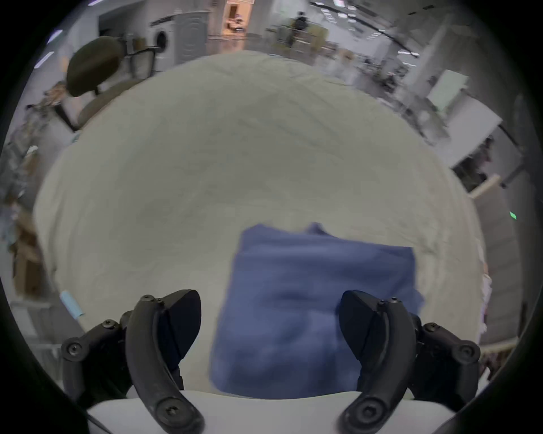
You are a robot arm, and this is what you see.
Prompt: Find the distance between pixel column 370, row 192 and pixel column 312, row 177. (in millimetres) Number only.
Response: 104

Prompt: Does pixel column 305, row 170 lie beyond 380 mm of the camera? True or false?
Response: False

Prompt: How far would I have to move to get from pixel column 318, row 184 to pixel column 216, row 288 in a straight line, in millimetres? Number only.
Response: 173

Prompt: What depth does the camera see pixel column 252, row 178 at, in millimetres? Number only.
Response: 189

Prompt: Find the depth of pixel column 216, row 288. (in millimetres) Number only.
Response: 135

Prompt: Say how far pixel column 252, row 178 is from pixel column 145, row 290. (in millimetres) Number only.
Response: 172

